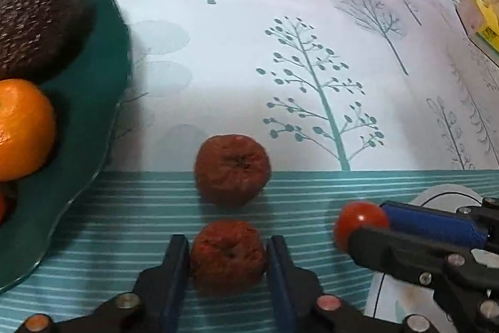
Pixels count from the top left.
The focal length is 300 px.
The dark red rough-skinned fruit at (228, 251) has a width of 2.7 cm.
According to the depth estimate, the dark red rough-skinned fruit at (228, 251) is 10.5 cm from the camera.
